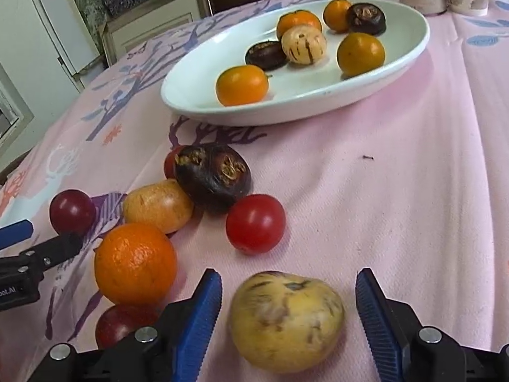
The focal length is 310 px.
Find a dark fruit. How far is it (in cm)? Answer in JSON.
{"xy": [214, 176], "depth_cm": 16.4}
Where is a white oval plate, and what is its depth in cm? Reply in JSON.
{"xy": [306, 101], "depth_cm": 17.7}
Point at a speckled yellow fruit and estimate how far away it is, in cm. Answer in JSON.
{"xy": [286, 320], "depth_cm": 9.5}
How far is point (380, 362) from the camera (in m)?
0.078
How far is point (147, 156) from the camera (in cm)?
25.4
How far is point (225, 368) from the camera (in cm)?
11.9
